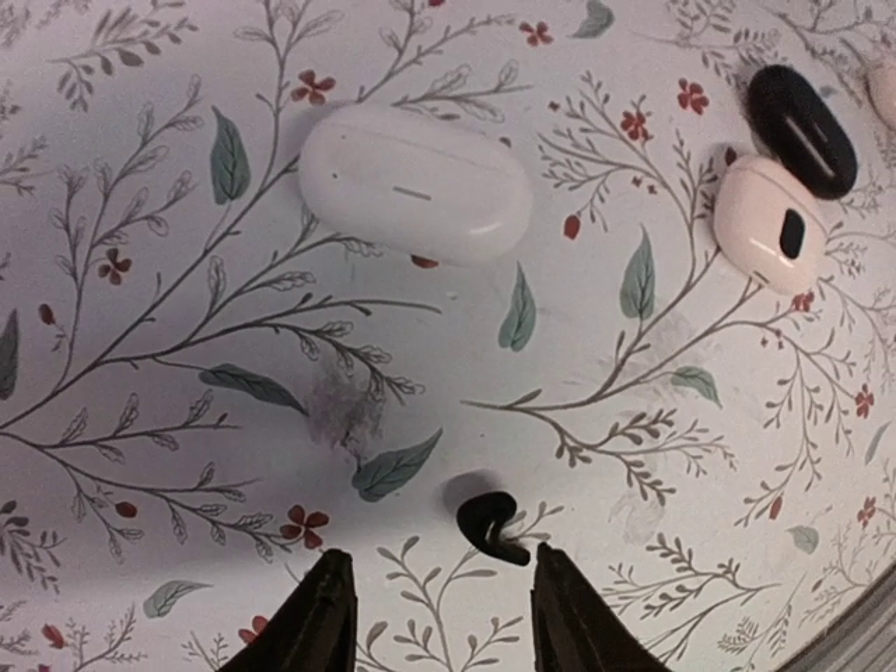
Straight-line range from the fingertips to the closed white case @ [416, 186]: 9 cm.
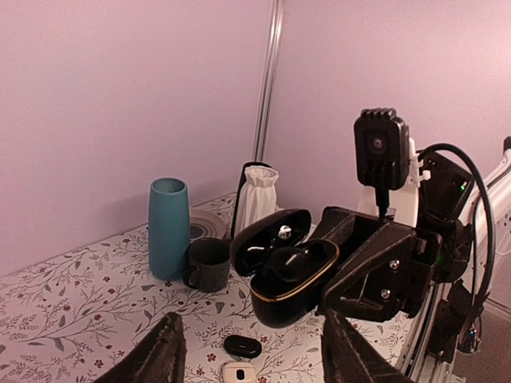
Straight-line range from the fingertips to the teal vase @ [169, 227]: 43 cm.
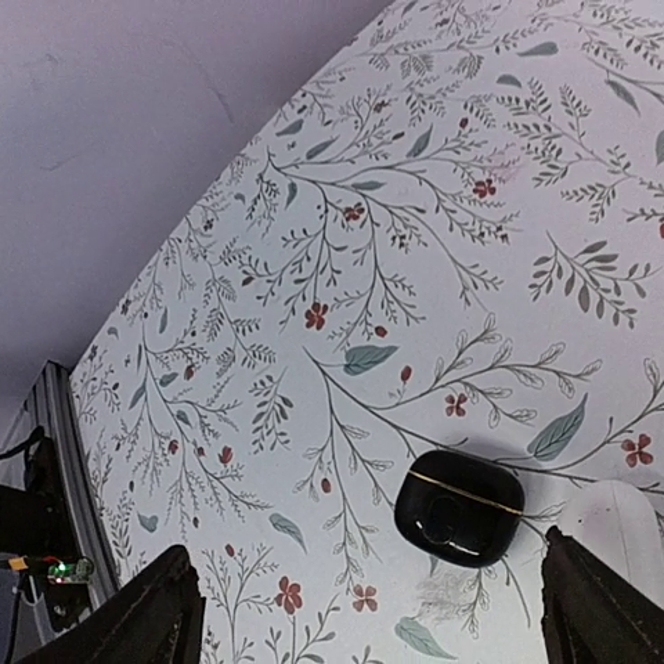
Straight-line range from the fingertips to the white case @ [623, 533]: 11 cm.
